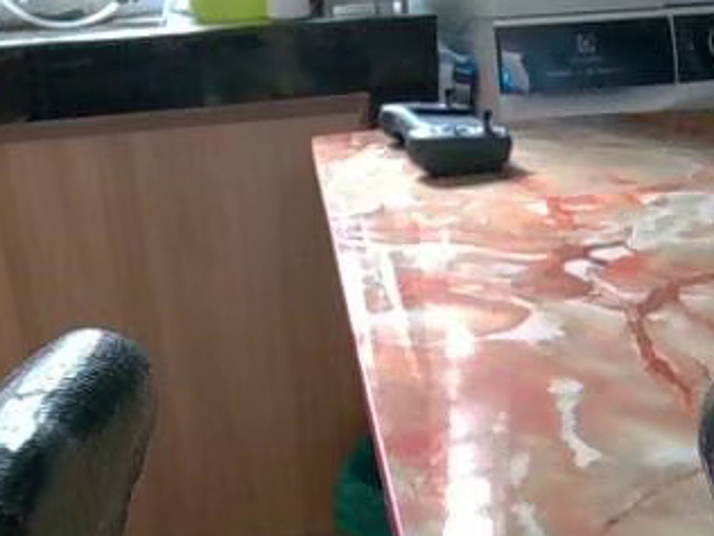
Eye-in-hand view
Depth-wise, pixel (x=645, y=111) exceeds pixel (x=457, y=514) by 72 centimetres.
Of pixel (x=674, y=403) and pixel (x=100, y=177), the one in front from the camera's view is pixel (x=674, y=403).
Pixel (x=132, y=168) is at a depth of 116 centimetres.
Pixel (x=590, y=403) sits 35 centimetres from the camera.
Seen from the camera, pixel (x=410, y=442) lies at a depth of 32 centimetres.
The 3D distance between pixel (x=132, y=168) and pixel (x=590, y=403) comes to 91 centimetres.
